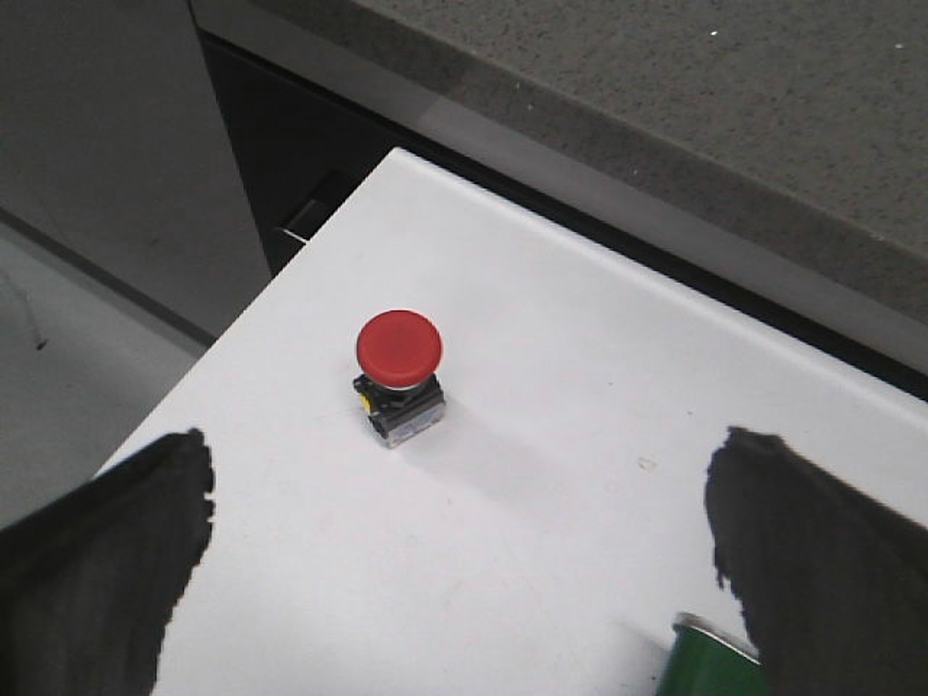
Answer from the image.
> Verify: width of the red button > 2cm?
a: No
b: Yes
b
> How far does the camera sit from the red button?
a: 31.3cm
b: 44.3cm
a
